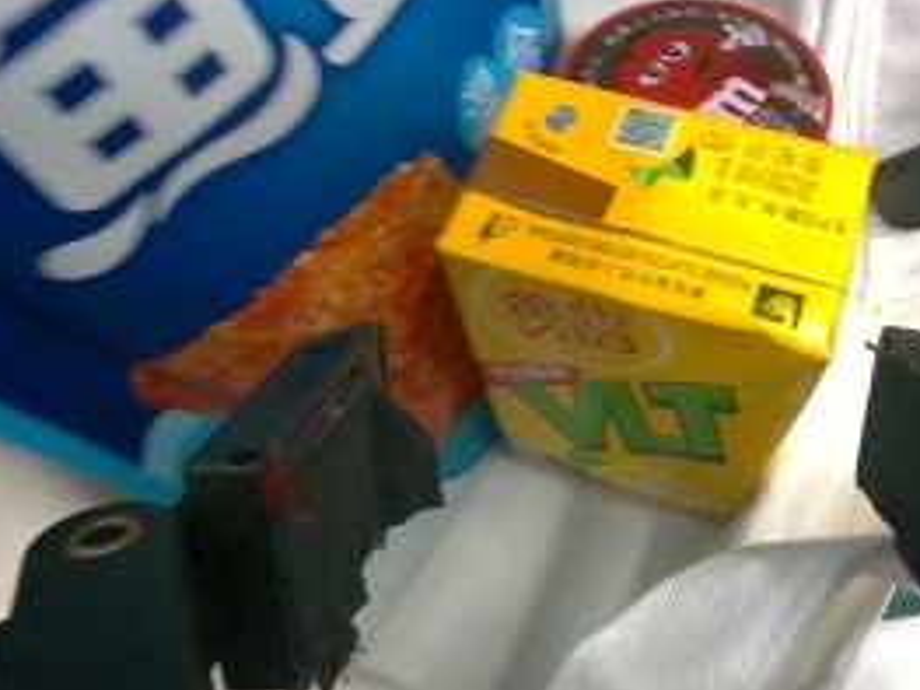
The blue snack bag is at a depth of 4 inches.
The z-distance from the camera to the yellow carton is 5 inches.
